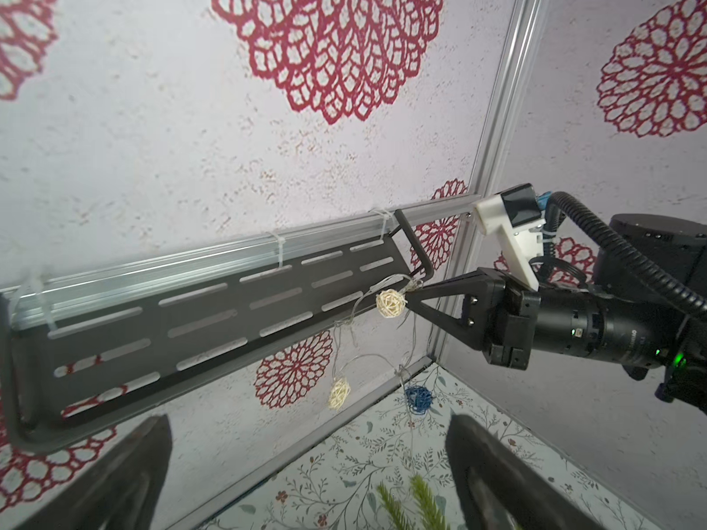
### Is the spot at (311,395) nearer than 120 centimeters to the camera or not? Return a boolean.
True

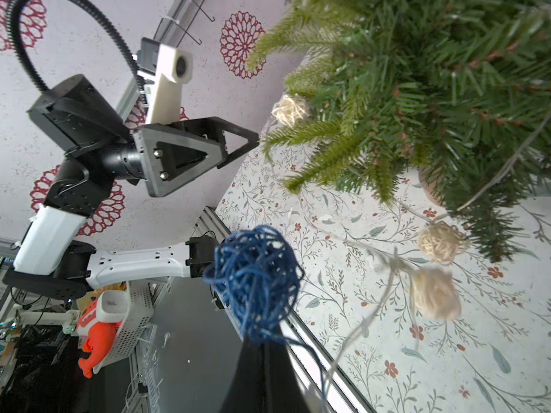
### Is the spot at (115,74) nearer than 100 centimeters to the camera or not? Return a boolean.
True

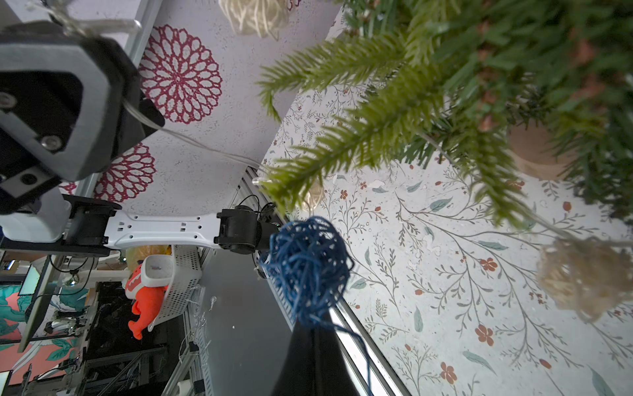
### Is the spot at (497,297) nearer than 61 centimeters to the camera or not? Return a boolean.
True

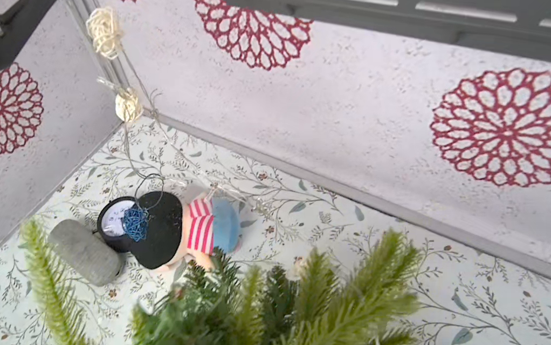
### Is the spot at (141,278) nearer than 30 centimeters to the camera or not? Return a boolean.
False

